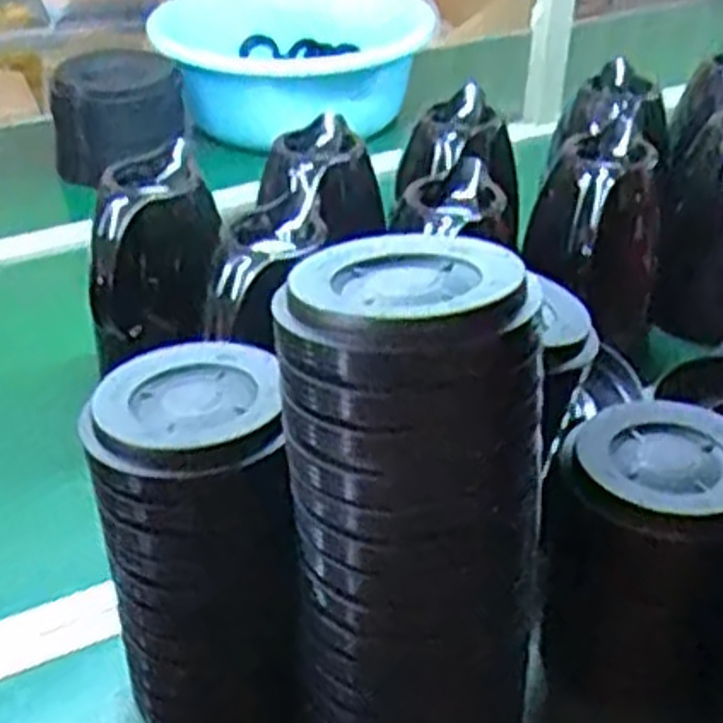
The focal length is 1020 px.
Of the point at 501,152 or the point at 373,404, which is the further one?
the point at 501,152

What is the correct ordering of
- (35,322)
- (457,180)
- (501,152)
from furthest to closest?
(35,322) → (501,152) → (457,180)

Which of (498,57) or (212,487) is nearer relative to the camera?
(212,487)

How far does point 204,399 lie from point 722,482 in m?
0.301

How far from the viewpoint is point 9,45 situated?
2.687m

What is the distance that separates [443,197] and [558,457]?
294mm

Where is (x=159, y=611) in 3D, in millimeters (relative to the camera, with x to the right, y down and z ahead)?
(-117, 145, 585)

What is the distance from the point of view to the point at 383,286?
479 mm

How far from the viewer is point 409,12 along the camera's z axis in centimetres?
155.5

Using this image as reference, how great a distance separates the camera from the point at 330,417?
0.476m

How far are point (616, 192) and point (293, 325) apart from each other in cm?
47.1

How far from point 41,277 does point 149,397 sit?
1.992 feet

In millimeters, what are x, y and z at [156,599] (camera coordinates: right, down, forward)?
(-118, 137, 581)

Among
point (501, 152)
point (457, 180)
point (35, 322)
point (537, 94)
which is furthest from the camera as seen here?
point (537, 94)

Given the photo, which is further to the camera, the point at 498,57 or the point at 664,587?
the point at 498,57

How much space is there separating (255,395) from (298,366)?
87 millimetres

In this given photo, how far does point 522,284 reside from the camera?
0.462 metres

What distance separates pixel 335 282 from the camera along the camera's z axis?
48.5cm

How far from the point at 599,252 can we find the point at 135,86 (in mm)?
649

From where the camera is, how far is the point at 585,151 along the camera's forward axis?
88.9 centimetres

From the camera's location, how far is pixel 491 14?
6.162 feet

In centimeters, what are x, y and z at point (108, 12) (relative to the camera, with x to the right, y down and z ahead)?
(-60.9, -83.8, 247.0)

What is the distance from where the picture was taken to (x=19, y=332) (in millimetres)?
1085
